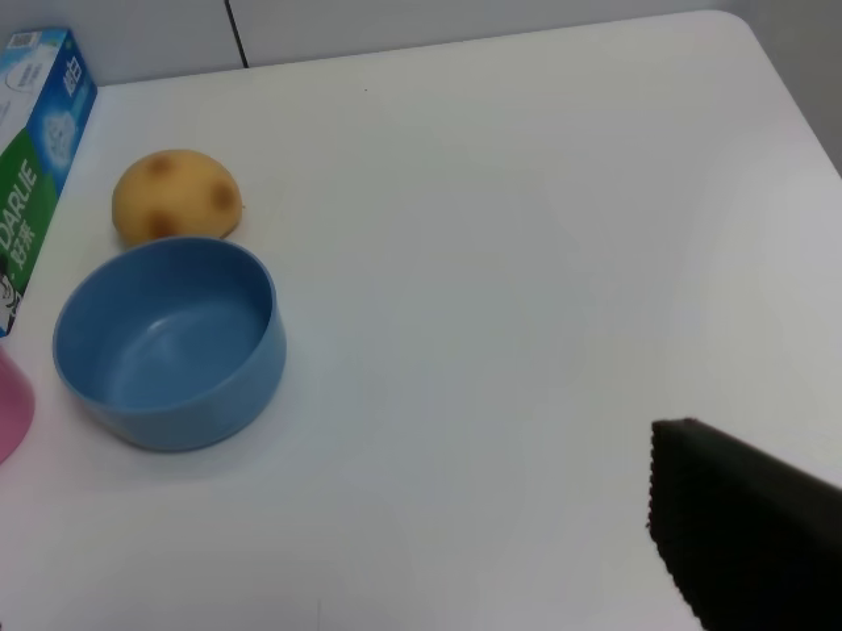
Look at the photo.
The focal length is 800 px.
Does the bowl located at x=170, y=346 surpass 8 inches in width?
No
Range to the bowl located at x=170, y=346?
45.6 centimeters
